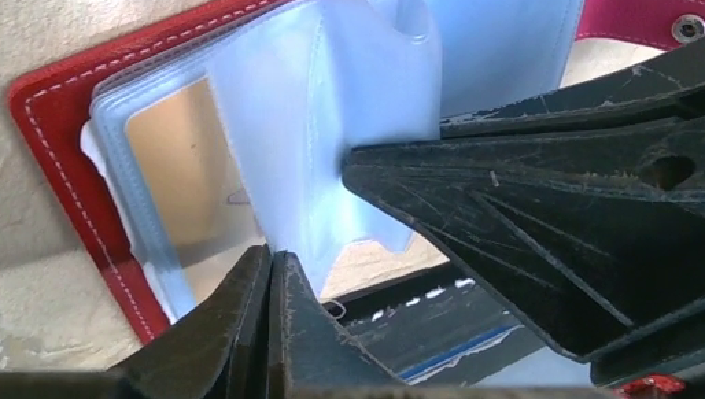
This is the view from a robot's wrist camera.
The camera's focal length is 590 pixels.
* **the surface at column 236, row 0 distance from lens:** 11.9 centimetres
* **Euclidean the surface at column 210, row 40–the surface at column 479, row 147:** 6.7 centimetres
* **closer to viewer the surface at column 471, row 332 vs the surface at column 65, row 235:** the surface at column 65, row 235
* **estimated depth of the surface at column 55, row 350:** 15.4 centimetres
* **nearer to lens (the surface at column 479, row 147 / the surface at column 210, row 40):** the surface at column 210, row 40
* **measured depth of the surface at column 648, row 243:** 13.8 centimetres
